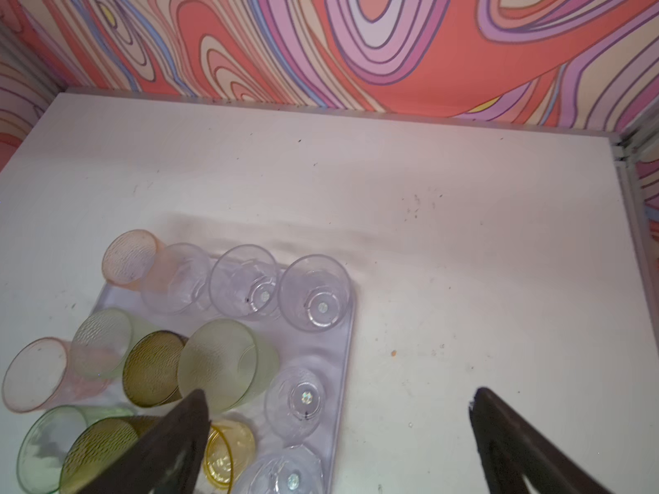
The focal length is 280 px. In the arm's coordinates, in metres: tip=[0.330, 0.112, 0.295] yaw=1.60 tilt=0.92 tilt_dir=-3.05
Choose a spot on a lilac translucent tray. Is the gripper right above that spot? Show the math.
Lilac translucent tray: pixel (317, 352)
Going straight down, the gripper lands at: (351, 392)
Gap right in the image ≈ -0.044 m
Gap up in the image ≈ 0.044 m
Image right, in the arm's axes = (cos(yaw), sin(yaw)) = (cos(1.60), sin(1.60)) = (-0.029, 1.000)
Image up, in the arm's axes = (-sin(yaw), cos(yaw)) = (-1.000, -0.029)
Move = gap right × image right + gap up × image up = -0.044 × (-0.029, 1.000) + 0.044 × (-1.000, -0.029) = (-0.043, -0.045) m
Goal = tip + move = (0.330, 0.112) + (-0.043, -0.045) = (0.287, 0.067) m
Distance to move = √((-0.043)² + (-0.045)²) = 0.062 m
Lined up (within 0.02 m)? 0.062 ≥ 0.02, so no
